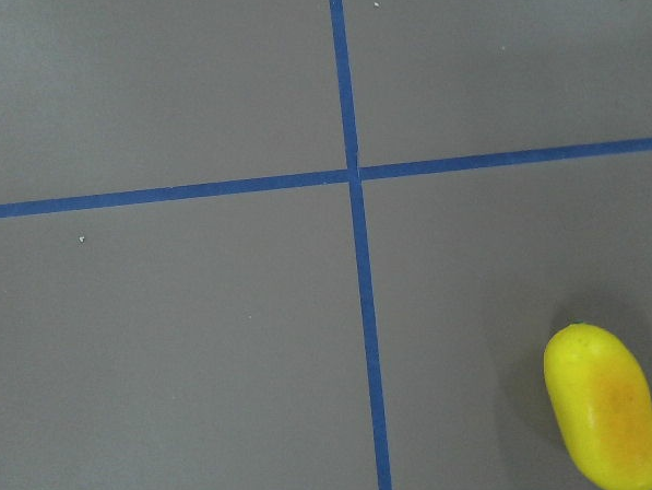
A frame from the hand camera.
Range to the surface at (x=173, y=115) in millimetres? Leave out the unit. 384
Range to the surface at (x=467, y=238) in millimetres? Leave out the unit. 385
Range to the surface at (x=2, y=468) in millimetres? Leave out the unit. 375
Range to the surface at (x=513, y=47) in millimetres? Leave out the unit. 389
